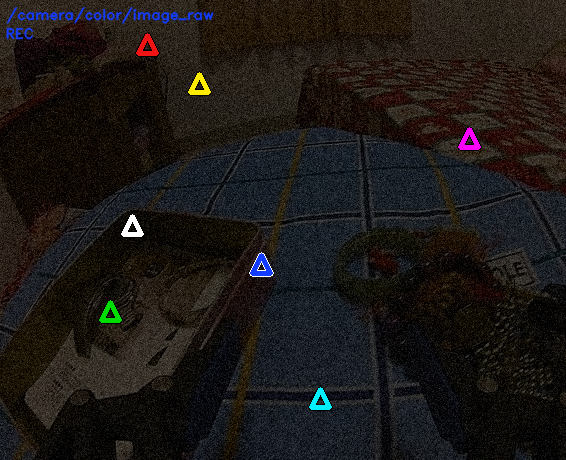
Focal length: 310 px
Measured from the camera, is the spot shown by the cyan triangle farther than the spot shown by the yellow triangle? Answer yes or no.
no
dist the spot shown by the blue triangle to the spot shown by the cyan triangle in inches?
3.5 inches
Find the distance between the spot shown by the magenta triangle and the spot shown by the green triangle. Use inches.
20.0 inches
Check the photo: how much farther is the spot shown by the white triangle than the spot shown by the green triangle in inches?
1.8 inches
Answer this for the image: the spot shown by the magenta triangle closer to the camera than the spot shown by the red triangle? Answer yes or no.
yes
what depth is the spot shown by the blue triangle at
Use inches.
7.6 inches
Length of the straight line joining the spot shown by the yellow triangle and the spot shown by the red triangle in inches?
19.8 inches
